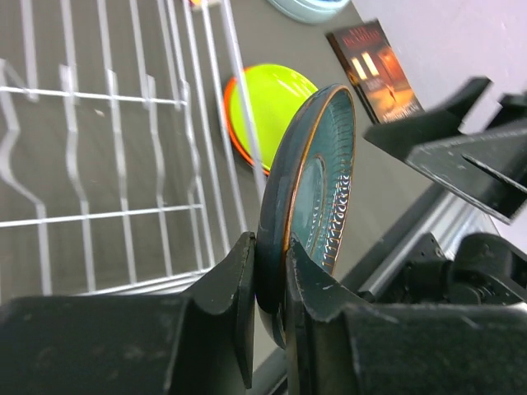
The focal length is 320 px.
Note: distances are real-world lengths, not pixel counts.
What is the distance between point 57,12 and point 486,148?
1.277 ft

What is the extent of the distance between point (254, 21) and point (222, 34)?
0.208ft

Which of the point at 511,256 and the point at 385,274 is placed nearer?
the point at 511,256

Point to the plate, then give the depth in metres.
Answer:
[317,182], 0.201 metres

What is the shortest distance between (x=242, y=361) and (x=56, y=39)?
1.155 feet

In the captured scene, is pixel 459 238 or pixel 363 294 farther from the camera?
pixel 459 238

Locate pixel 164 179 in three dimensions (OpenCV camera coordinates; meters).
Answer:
(-0.105, -0.018, 0.325)

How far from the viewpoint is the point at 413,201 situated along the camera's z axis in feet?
1.782

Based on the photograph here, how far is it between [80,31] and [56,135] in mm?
116

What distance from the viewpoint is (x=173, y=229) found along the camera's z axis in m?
0.318

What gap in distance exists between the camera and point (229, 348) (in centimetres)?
6.0

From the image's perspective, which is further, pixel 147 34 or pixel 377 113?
pixel 377 113

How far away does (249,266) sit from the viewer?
0.103 metres

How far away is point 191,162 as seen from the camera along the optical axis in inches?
13.62

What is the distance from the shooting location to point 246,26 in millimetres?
438

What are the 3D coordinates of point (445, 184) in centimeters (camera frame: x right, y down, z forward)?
(12.2, -0.9, 21.8)

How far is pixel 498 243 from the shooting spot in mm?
382

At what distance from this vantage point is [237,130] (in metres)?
0.358
